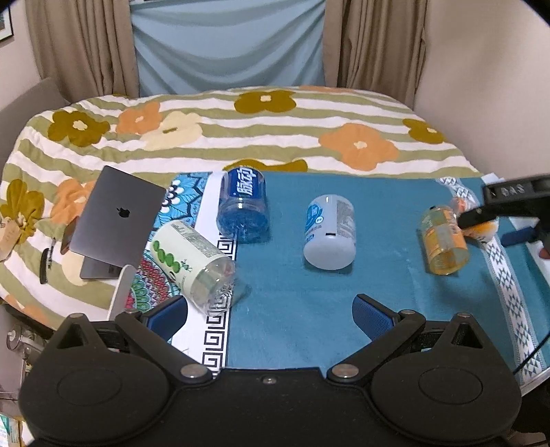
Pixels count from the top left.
Along the camera's viewing axis, the point at (180, 283) is 24.9 cm out.
Along the camera's viewing axis, the point at (378, 359) is 6.4 cm out.
Along the camera's viewing axis, the point at (455, 206) is 31.0 cm out.
Along the camera's viewing axis, the point at (299, 243) is 33.3 cm out.
Along the camera's viewing axis, the point at (372, 214) is 36.3 cm out.
Along the camera's viewing axis, the point at (326, 43) is 106.6 cm out.
The segment joining the point at (326, 43) and the point at (299, 243) has a length of 132.3 cm.
